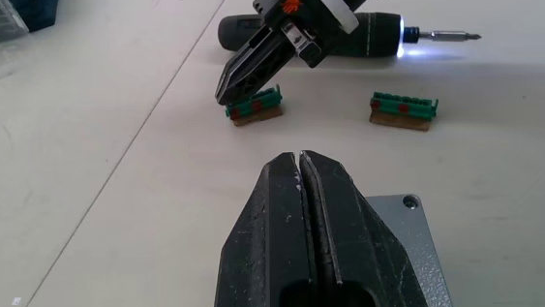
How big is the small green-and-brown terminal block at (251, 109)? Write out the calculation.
Real span ≈ 4.3 cm
Opposite edges: (230, 118), (282, 98)
Apparent span = sqrt((282 - 230)^2 + (118 - 98)^2) = 56 px
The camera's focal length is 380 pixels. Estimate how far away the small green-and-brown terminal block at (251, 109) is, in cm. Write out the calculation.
Distance = focal length * real span / apparent span = 380 * 4.3 / 56 = 29.2 cm
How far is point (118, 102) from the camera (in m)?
0.35
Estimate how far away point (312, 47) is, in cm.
26.5
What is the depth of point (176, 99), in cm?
33.7
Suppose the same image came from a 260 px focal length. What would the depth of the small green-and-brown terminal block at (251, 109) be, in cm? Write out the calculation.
Distance = focal length * real span / apparent span = 260 * 4.3 / 56 = 20.0 cm
